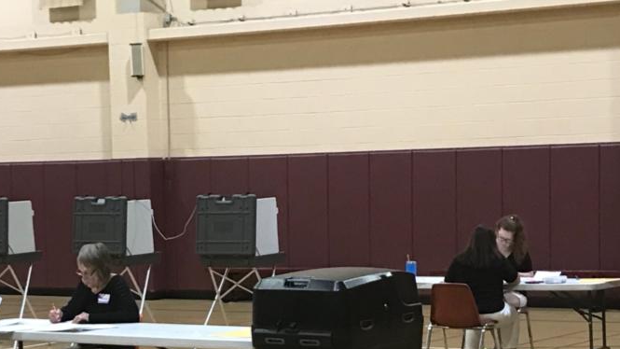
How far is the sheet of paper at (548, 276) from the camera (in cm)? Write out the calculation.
Edge pixels: (533, 275), (560, 276)
Real span ≈ 21.6 cm
Apparent span = √((560 - 533)² + (276 - 275)²) = 27 px
Focal length ≈ 1290 px
Distance = focal length × real span / apparent span = 1290 × 21.6 / 27 = 1032.0 cm
